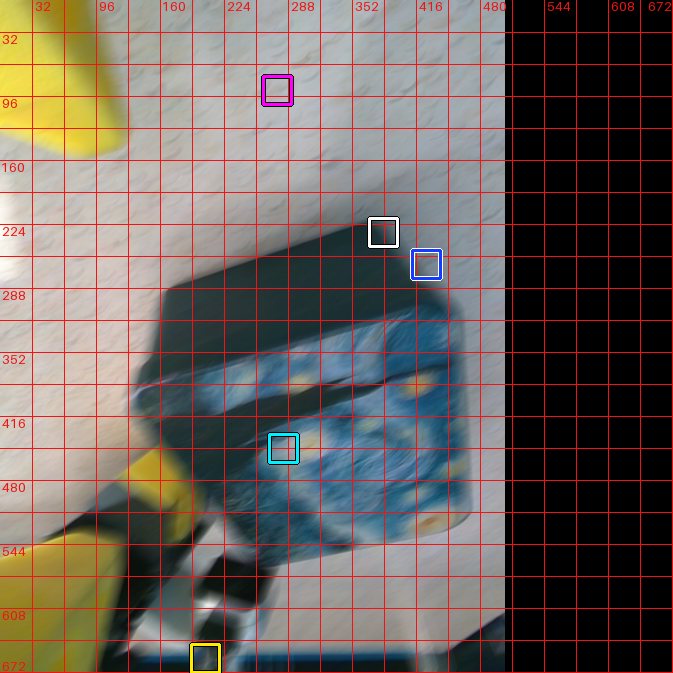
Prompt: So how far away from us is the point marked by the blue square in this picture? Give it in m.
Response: 0.214

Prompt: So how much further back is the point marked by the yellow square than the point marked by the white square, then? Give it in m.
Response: 0.048

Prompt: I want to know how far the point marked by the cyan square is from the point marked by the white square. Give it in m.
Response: 0.106

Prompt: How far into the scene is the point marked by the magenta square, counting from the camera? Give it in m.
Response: 0.162

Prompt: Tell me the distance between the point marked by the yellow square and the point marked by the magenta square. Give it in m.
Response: 0.293

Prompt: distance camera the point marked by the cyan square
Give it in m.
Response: 0.184

